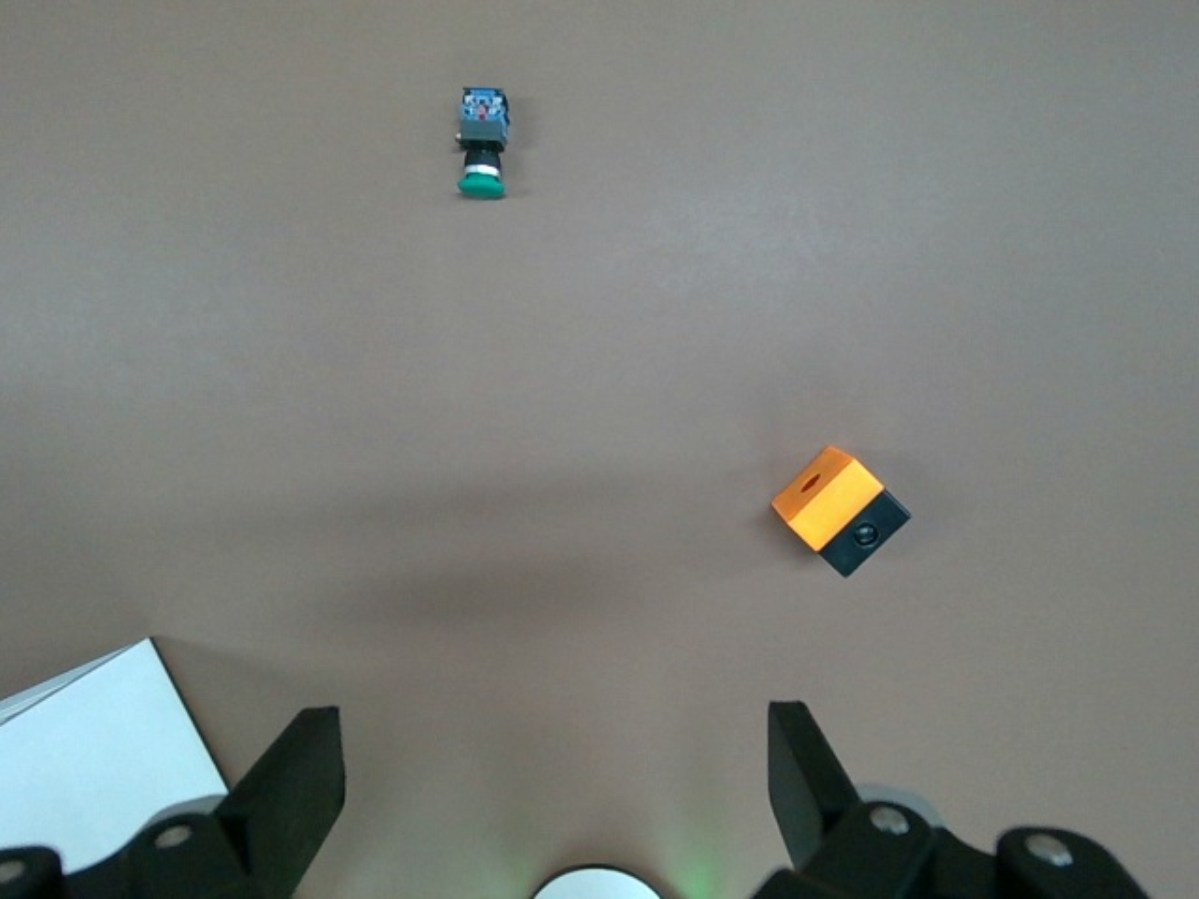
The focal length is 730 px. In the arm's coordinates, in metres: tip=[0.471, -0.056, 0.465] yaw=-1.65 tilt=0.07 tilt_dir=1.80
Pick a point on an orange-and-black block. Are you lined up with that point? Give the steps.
Orange-and-black block: at (836, 508)
Going straight down, the gripper lands at: (625, 444)
Gap right in the picture ≈ 0.166 m
Gap up in the picture ≈ -0.041 m
Picture right, in the arm's axes = (cos(yaw), sin(yaw)) = (cos(-1.65), sin(-1.65)) = (-0.079, -0.997)
Picture up, in the arm's axes = (-sin(yaw), cos(yaw)) = (0.997, -0.079)
Move = gap right × picture right + gap up × picture up = 0.166 × (-0.079, -0.997) + (-0.041) × (0.997, -0.079) = (-0.054, -0.162) m
New position = tip + move = (0.471, -0.056) + (-0.054, -0.162) = (0.417, -0.218) m
Distance to move = √((-0.054)² + (-0.162)²) = 0.171 m
Lined up (within 0.02 m)? 0.171 ≥ 0.02, so no
